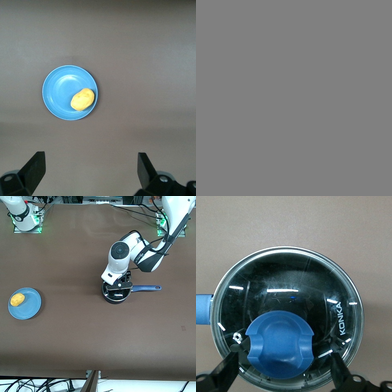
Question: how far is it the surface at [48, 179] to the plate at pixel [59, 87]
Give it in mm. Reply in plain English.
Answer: In the real scene, the surface at [48, 179] and the plate at pixel [59, 87] are separated by 380 mm, point to point.

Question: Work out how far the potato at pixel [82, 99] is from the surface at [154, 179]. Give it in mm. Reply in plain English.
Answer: The distance of the potato at pixel [82, 99] from the surface at [154, 179] is about 449 mm.

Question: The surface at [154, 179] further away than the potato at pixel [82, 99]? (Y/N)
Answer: N.

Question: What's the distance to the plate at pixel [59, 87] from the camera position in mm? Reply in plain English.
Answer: From the lens, the plate at pixel [59, 87] is about 588 mm away.

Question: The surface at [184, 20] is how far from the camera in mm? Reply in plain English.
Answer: The depth of the surface at [184, 20] is 540 mm.

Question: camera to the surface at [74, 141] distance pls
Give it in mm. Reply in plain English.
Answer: The surface at [74, 141] lies at roughly 619 mm from the camera.

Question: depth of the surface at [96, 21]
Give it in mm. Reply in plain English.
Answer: The estimated depth of the surface at [96, 21] from the camera is 556 mm.

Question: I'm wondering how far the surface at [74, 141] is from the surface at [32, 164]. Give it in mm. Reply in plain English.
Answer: The real-world distance between the surface at [32, 164] and the surface at [74, 141] is approximately 508 mm.

